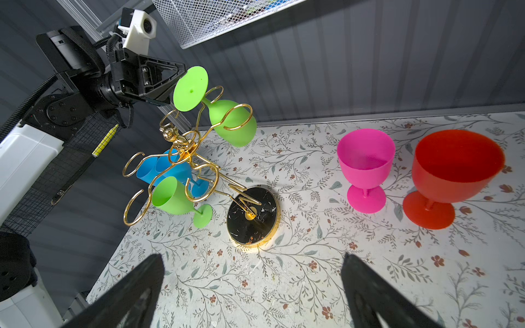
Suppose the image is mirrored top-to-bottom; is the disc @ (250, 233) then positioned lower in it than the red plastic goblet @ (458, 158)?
no

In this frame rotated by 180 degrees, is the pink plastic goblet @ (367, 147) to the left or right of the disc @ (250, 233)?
left

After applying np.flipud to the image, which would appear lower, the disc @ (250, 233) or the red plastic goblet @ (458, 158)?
the red plastic goblet

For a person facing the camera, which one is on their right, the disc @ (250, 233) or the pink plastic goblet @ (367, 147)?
the disc

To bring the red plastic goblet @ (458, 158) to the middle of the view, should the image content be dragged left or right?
left

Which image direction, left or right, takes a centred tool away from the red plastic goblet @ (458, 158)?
left

